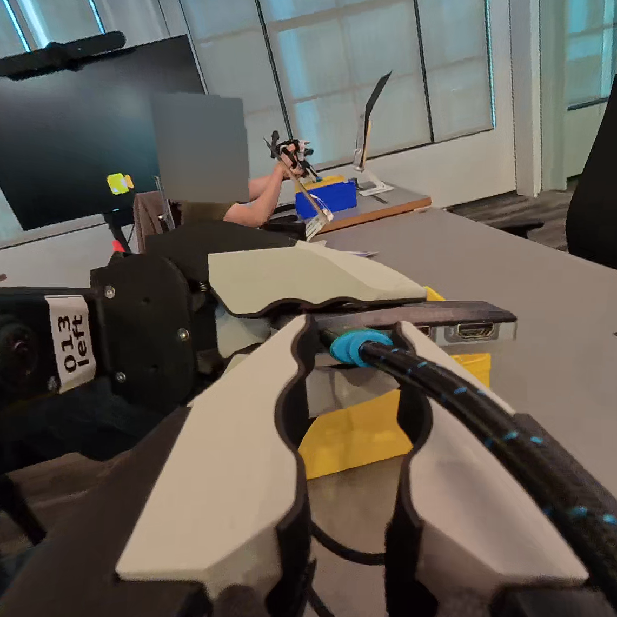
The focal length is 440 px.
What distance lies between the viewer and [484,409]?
0.078 m

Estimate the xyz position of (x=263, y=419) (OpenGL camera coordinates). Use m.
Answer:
(-0.009, -0.024, -0.090)

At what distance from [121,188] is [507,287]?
3.520 meters

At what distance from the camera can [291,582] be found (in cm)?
29.8

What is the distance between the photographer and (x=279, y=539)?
0.066m

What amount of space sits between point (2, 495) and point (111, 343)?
2.489 ft

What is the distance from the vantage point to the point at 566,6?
4.359m

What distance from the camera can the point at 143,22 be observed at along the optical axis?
4.429 m

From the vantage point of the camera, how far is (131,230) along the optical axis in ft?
13.487

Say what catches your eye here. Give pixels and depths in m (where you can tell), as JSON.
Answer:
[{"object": "switch", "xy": [449, 314], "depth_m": 0.161}, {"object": "yellow box", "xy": [359, 437], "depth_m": 0.401}, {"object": "black-and-blue braided HDMI cable", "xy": [562, 493]}]

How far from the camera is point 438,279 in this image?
931mm

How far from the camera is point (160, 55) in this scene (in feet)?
11.370

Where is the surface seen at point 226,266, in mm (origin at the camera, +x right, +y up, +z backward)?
(-33, 15, -193)
